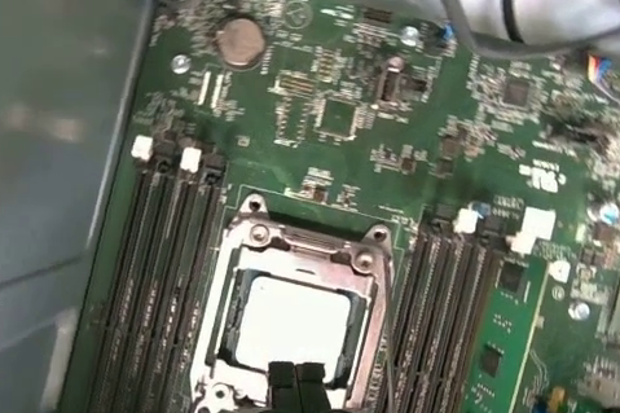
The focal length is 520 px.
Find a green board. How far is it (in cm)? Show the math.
Position in the image: (303, 130)
Opposite edges: (152, 34), (613, 296)
Size in pixels = √((613 − 152)² + (296 − 34)²) = 530 px
Actual size ≈ 23.2 cm
Distance from the camera = focal length × actual size / size in pixels = 520 × 23.2 / 530 = 22.8 cm
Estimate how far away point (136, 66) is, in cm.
22.3
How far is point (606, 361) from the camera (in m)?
0.222
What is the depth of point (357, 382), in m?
0.222
